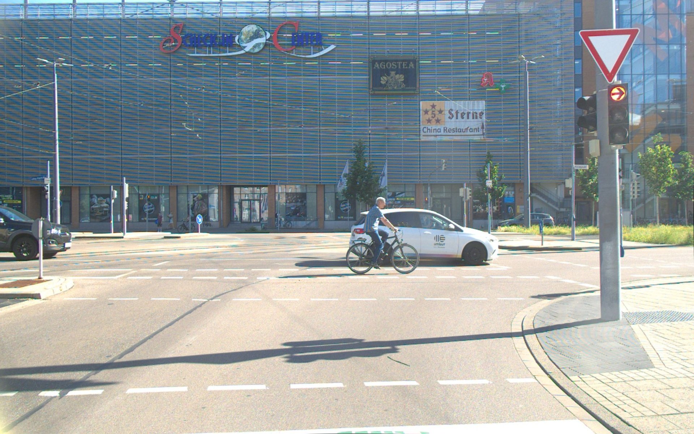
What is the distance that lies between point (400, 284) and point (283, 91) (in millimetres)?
53133

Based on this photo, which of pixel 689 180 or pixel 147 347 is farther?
pixel 689 180

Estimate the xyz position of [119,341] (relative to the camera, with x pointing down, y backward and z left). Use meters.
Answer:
(1.43, -6.83, 2.73)

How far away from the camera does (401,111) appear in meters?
62.7

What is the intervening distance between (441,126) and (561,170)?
13.9 m

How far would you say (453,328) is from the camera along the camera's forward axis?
790cm

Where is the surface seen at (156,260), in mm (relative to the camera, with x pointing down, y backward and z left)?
(1354, -17462, 5869)

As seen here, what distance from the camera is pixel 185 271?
14360mm

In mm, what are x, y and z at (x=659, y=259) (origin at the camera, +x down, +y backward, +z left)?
(1363, -17960, -9434)

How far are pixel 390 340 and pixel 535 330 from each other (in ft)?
7.06

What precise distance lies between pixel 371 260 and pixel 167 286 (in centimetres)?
496

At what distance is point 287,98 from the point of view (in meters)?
62.9

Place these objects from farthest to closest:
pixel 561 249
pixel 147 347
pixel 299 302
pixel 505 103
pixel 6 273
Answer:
1. pixel 505 103
2. pixel 561 249
3. pixel 6 273
4. pixel 299 302
5. pixel 147 347

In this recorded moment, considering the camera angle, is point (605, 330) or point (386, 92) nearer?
point (605, 330)

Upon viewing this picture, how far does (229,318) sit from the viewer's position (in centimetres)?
833

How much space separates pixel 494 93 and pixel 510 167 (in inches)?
306

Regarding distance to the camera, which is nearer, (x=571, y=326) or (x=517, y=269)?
(x=571, y=326)

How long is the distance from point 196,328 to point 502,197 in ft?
192

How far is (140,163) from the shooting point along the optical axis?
63260 millimetres

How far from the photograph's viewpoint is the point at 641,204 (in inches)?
2618

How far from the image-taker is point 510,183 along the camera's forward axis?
63139mm

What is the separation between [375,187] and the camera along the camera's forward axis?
63.4m

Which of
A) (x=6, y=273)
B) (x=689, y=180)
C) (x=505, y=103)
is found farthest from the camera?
(x=505, y=103)
